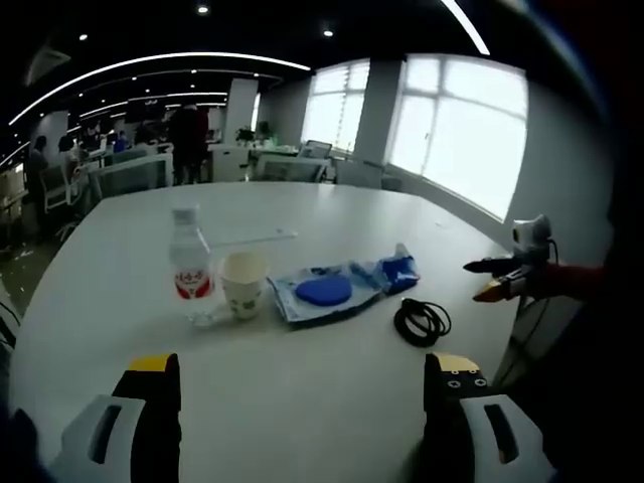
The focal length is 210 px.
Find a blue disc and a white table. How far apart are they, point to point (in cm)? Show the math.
Blue disc: pixel (324, 293), depth ≈ 37.7 cm
White table: pixel (302, 403), depth ≈ 21.9 cm
Offset across the image ≈ 11.9 cm
Depth offset = 37.7 − 21.9 = 15.8 cm
Straight-line distance = √(offset across the image² + depth offset²) = √(11.9² + 15.8²) = 19.8 cm
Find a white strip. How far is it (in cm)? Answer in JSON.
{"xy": [252, 238], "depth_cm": 52.9}
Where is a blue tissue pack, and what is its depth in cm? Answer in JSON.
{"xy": [398, 270], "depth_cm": 45.8}
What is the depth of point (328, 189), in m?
1.046
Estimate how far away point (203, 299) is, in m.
0.250
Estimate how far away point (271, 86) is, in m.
4.691
